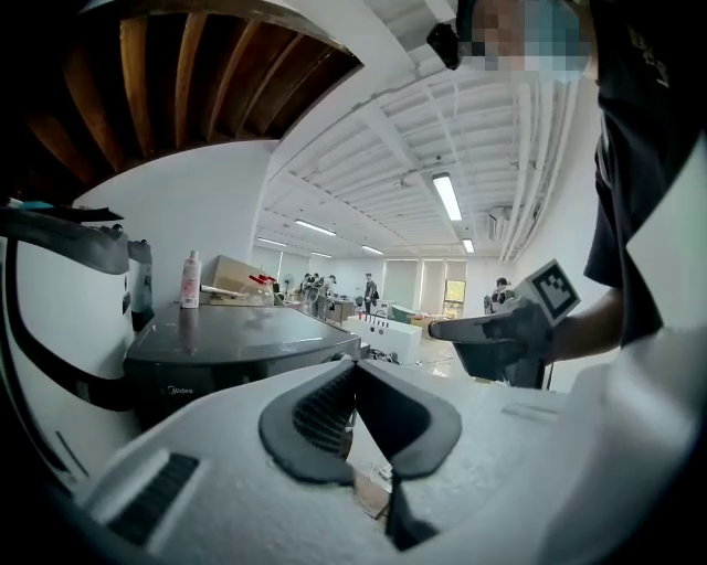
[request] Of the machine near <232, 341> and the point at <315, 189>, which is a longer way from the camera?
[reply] the point at <315, 189>
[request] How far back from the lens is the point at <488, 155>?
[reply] ~1.33 m
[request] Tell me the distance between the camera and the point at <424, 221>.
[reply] ~3.51 m
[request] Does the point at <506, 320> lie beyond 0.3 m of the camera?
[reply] no
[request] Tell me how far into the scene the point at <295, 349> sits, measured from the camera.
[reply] ~0.36 m
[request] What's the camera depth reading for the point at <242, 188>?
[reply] ~1.36 m
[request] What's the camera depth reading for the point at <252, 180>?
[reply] ~1.42 m
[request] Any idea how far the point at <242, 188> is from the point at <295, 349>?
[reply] ~1.76 m
